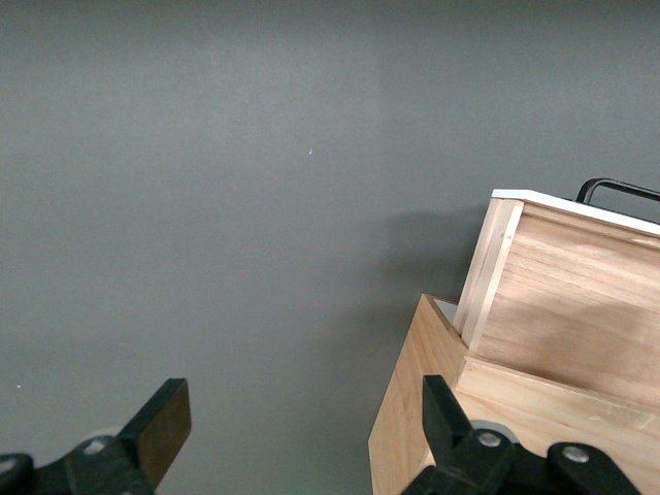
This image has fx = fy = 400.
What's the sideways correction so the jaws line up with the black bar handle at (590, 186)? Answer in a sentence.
The left/right gap between the gripper fingers and the black bar handle at (590, 186) measures 0.269 meters right.

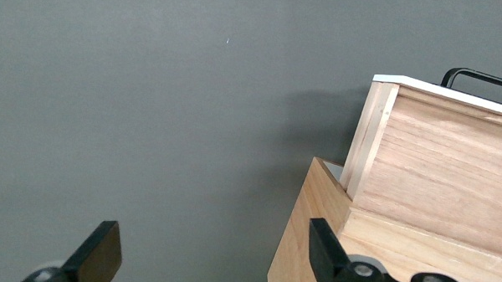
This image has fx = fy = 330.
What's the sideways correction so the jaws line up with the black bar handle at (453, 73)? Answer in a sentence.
The left/right gap between the gripper fingers and the black bar handle at (453, 73) measures 0.281 meters right.

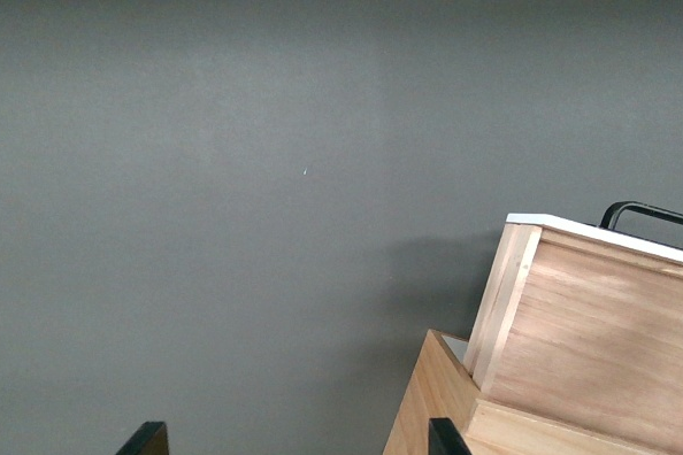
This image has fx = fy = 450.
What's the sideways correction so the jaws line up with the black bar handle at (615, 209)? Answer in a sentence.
The left/right gap between the gripper fingers and the black bar handle at (615, 209) measures 0.271 meters right.

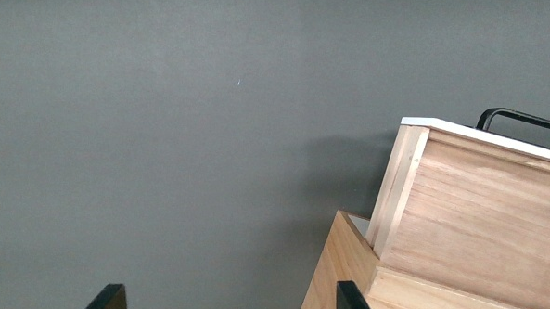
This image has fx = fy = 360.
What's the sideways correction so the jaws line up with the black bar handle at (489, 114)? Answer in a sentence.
The left/right gap between the gripper fingers and the black bar handle at (489, 114) measures 0.274 meters right.

